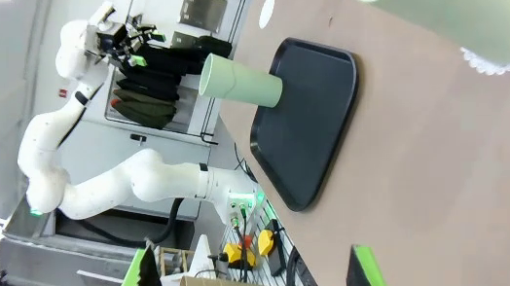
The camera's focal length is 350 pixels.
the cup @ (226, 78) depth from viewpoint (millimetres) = 661
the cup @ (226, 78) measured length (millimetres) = 169
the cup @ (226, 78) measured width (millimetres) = 70
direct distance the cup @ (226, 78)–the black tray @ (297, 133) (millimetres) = 173
